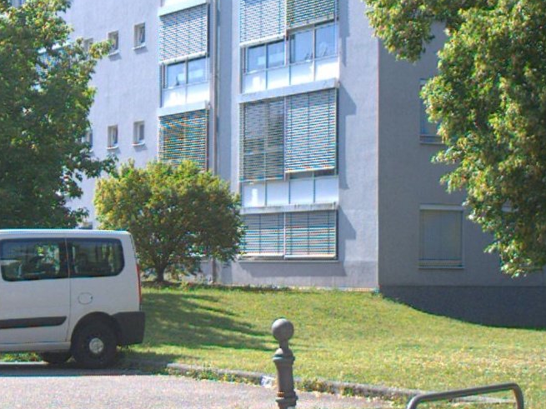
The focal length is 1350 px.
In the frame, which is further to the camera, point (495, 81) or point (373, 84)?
point (373, 84)

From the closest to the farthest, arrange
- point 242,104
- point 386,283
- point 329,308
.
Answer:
point 329,308 < point 386,283 < point 242,104

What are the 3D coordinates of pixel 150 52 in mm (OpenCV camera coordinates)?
(-3965, -4691, 43546)

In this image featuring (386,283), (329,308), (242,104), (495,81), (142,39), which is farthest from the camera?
(142,39)

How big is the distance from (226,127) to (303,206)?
4.49 metres

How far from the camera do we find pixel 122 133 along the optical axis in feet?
148

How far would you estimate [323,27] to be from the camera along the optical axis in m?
36.8

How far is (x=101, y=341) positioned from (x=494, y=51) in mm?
6733

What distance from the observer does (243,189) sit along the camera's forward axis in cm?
3950

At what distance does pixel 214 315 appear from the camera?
1049 inches

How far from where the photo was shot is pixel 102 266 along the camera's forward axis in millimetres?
19487

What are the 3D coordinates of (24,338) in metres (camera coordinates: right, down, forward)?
(-3.48, 1.80, 18.67)

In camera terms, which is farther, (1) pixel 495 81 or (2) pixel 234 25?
(2) pixel 234 25

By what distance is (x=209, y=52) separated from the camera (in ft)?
135

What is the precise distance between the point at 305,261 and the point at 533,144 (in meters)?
19.2

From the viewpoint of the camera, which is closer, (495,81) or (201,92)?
(495,81)

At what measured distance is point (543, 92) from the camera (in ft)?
59.9

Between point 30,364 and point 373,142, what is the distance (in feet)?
54.4

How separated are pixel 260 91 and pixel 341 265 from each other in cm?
588

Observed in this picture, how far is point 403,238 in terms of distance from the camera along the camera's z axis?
3509 cm

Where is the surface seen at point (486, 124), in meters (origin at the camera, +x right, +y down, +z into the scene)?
(3.20, -1.14, 20.90)

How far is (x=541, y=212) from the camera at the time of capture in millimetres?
19371

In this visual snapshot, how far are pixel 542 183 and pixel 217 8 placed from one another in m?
22.9
